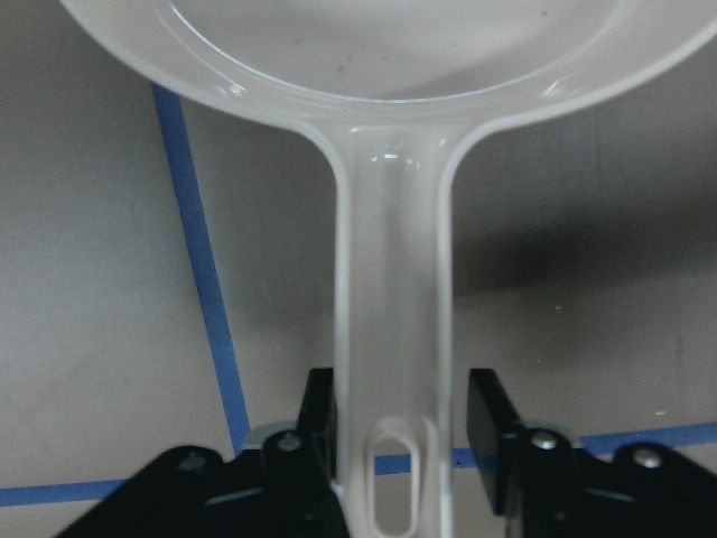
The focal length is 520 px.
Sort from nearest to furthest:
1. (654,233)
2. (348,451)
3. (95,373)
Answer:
(348,451) < (654,233) < (95,373)

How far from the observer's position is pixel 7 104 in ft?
0.666

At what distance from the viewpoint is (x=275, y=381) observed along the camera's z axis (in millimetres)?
224

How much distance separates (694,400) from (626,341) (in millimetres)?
40

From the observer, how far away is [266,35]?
187 mm

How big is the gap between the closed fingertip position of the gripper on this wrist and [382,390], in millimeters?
8

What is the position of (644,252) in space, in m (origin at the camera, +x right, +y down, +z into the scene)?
(0.107, -0.006, 0.203)

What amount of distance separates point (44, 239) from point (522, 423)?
199 mm

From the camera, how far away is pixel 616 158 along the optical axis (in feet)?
0.641

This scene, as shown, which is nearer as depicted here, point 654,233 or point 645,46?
point 645,46

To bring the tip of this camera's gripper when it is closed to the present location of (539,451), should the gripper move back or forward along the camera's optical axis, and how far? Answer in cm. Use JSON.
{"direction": "back", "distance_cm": 5.4}

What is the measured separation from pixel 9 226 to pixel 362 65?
15.8cm

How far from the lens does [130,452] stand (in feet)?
0.775

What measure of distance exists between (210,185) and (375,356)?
98 mm

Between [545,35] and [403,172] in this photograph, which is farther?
[545,35]

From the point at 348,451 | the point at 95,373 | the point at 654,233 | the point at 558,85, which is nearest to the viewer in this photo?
the point at 348,451

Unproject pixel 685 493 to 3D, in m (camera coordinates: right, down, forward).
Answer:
(0.056, 0.040, 0.091)

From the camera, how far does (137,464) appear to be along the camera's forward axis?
0.238 metres

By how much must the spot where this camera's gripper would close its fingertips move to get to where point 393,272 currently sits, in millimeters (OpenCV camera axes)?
(-3, -37, 3)

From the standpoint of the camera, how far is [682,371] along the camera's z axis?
0.699ft

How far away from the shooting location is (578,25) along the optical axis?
0.181 metres

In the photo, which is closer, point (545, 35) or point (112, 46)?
point (112, 46)

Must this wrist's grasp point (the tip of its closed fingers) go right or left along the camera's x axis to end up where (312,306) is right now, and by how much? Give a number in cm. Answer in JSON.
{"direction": "left", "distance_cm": 3.4}

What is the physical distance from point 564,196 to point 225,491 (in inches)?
6.24

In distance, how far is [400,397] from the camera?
0.534 feet

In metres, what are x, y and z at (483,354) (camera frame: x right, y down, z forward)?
(0.048, 0.036, 0.216)

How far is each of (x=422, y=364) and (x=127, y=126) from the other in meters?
0.145
